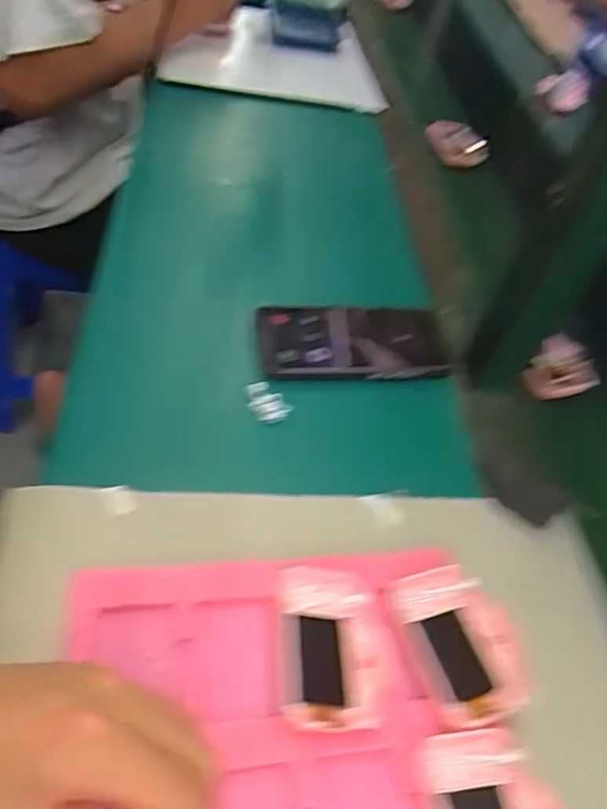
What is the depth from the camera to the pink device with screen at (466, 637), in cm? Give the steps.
Edges: (429, 569), (490, 725)
Actual size parallel to the image plane ≈ 9.6 cm
Apparent size = sqrt((490 - 429)^2 + (725 - 569)^2) = 168 px
Focal length ≈ 620 px
Depth = focal length * actual size / apparent size = 620 * 9.6 / 168 = 35.4 cm
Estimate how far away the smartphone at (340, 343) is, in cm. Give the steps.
Edges: (256, 343), (443, 344)
Actual size parallel to the image plane ≈ 15.9 cm
Apparent size = sqrt((443 - 256)^2 + (344 - 343)^2) = 187 px
Depth = focal length * actual size / apparent size = 620 * 15.9 / 187 = 52.7 cm
